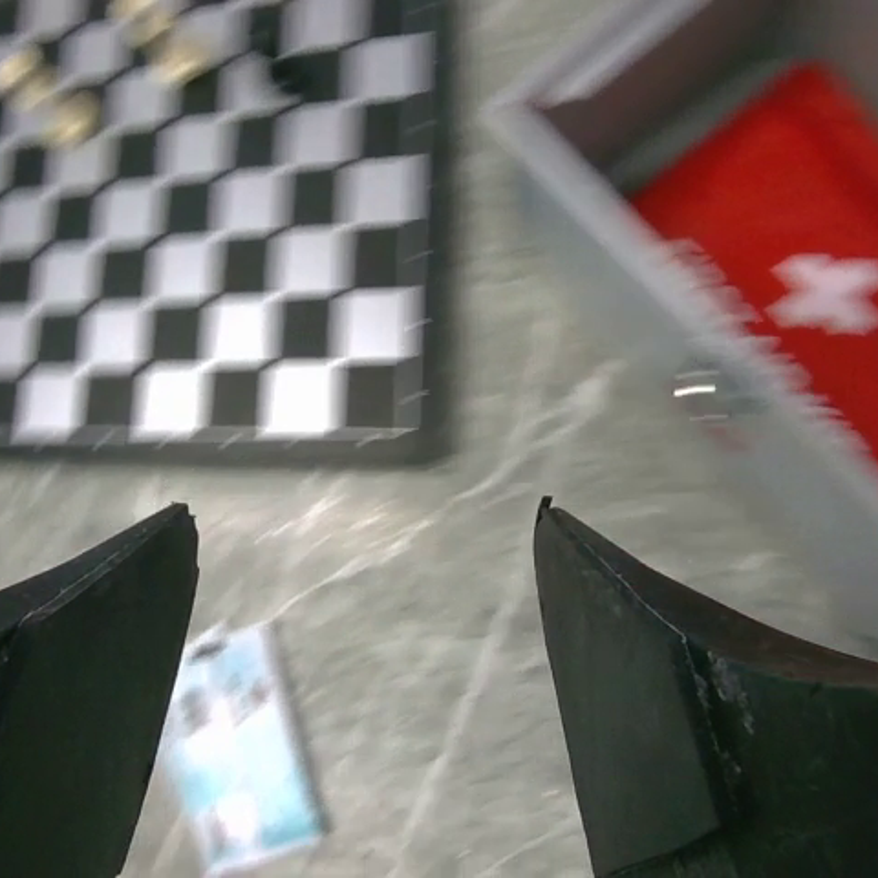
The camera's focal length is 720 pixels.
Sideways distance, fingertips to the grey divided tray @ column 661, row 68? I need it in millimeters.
right by 111 millimeters
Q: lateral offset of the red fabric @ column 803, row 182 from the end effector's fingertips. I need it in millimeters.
right by 179 millimeters
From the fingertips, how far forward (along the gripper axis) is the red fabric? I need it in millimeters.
195 millimeters
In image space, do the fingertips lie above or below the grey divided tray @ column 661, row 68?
below
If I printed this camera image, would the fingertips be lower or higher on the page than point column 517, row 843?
higher
